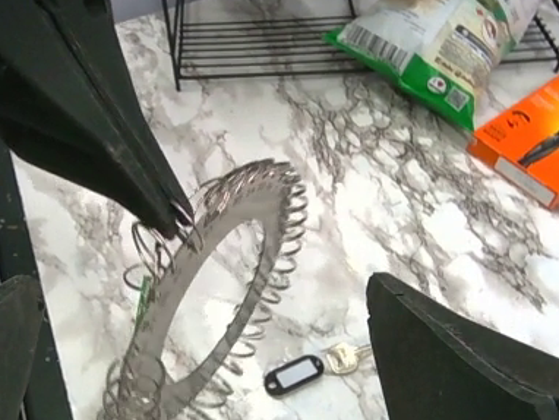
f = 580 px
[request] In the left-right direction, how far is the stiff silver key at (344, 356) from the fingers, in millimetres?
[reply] right 102 mm
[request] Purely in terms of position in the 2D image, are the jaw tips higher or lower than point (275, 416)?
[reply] higher
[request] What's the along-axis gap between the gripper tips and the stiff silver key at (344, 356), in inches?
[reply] 4.8 in
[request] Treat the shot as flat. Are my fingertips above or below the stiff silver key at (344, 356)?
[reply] above
